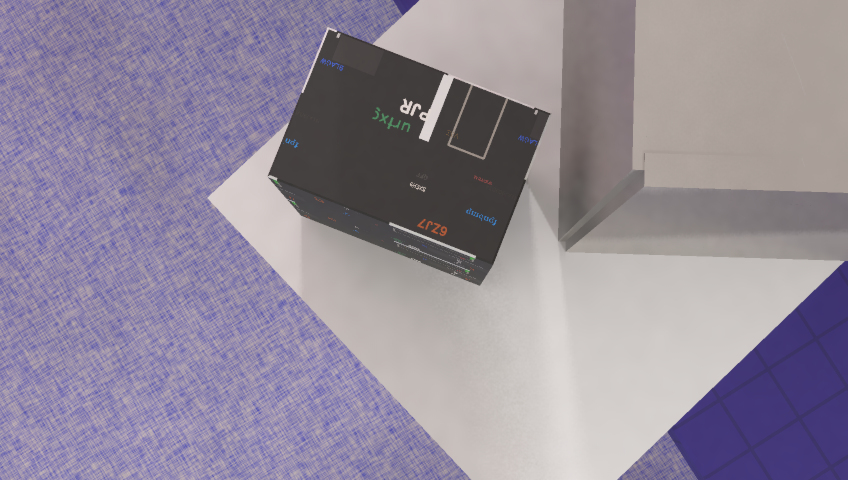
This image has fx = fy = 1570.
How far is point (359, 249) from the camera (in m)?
0.721
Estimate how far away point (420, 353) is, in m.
0.717
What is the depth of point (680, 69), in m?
0.458
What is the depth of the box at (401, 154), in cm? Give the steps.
True size ≈ 8.8 cm
Edge pixels: (293, 112), (517, 200)
Apparent size = √((517 - 293)² + (200 - 112)²) = 241 px
Depth = focal length · true size / apparent size = 1570 · 8.8 / 241 = 57.3 cm
